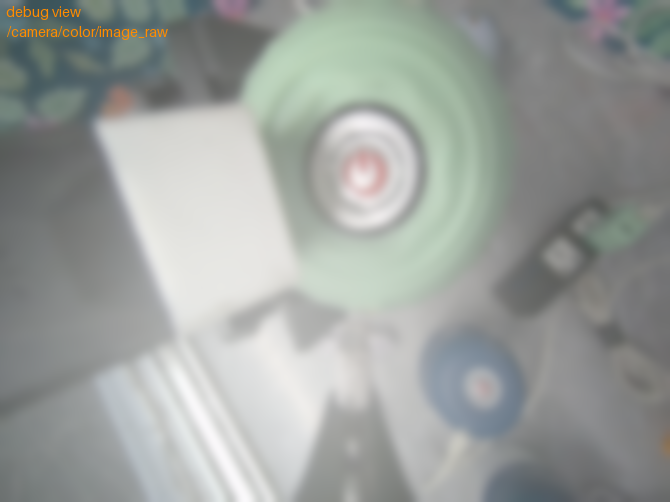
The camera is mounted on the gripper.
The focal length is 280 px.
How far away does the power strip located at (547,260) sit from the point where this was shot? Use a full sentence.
From the lens, the power strip located at (547,260) is about 32.1 cm away.

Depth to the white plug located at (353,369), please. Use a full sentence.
The white plug located at (353,369) is at a depth of 8.0 cm.

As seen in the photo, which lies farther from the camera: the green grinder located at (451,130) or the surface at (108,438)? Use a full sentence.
Between the green grinder located at (451,130) and the surface at (108,438), the object deeper in the scene is the surface at (108,438).

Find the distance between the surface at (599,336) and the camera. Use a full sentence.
The surface at (599,336) appears at a camera distance of 32.4 cm.

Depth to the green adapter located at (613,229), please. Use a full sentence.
The green adapter located at (613,229) has a depth from the camera of 27.7 cm.

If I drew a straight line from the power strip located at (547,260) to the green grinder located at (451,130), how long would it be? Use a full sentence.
The direct distance between the power strip located at (547,260) and the green grinder located at (451,130) works out to 34.0 cm.

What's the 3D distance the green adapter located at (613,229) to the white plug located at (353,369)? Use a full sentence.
The actual distance between the green adapter located at (613,229) and the white plug located at (353,369) is close to 34.6 cm.

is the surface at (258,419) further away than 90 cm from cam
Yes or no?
no

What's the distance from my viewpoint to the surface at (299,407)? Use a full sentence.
The surface at (299,407) has a depth from the camera of 36.3 cm.

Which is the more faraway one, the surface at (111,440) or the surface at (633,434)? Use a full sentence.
In terms of distance to the camera, between the surface at (111,440) and the surface at (633,434) the larger belongs to the surface at (111,440).

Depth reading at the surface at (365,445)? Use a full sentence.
The distance from the camera to the surface at (365,445) is 7.0 cm.

